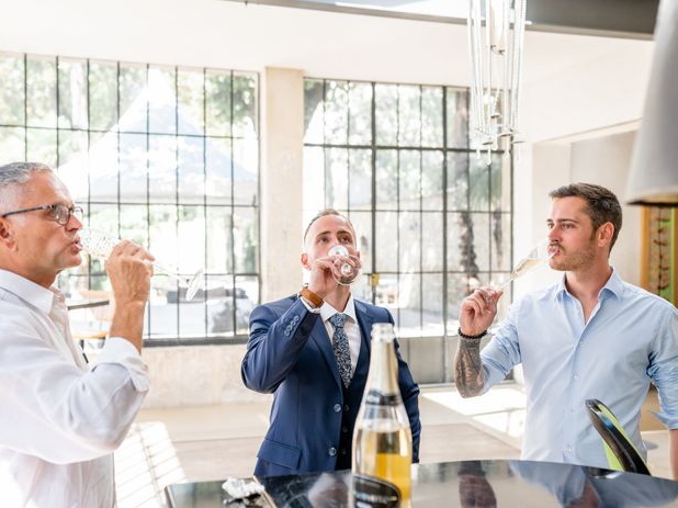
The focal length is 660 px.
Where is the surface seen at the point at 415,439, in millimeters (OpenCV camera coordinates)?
(214, 520, 1842)

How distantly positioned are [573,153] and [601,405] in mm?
6434

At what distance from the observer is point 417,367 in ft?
23.6

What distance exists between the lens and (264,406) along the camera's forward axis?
626 cm

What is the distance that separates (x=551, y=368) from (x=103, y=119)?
17.9 ft

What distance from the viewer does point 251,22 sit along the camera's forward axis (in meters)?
5.16

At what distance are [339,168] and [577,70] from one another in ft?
8.38

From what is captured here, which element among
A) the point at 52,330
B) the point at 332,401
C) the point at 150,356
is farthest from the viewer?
the point at 150,356

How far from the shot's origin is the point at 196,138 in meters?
6.58

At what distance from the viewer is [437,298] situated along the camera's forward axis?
7287mm

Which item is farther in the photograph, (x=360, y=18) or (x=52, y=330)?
(x=360, y=18)

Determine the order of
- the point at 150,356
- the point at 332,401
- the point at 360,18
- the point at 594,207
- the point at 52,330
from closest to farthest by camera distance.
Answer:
1. the point at 52,330
2. the point at 332,401
3. the point at 594,207
4. the point at 360,18
5. the point at 150,356

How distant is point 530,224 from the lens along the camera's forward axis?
23.7 feet

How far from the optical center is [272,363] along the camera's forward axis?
1.69 m

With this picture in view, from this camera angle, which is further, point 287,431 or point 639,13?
point 639,13

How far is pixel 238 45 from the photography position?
5.76 meters

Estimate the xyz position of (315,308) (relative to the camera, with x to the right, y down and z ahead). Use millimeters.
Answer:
(-60, 140, 1678)

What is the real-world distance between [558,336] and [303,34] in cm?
408

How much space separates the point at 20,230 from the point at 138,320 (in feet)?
1.12

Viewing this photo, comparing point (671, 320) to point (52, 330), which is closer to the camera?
point (52, 330)

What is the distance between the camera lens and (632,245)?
25.3 feet

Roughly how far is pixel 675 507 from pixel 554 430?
885 millimetres

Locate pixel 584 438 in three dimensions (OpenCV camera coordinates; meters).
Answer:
(0.72, 0.54, 1.93)
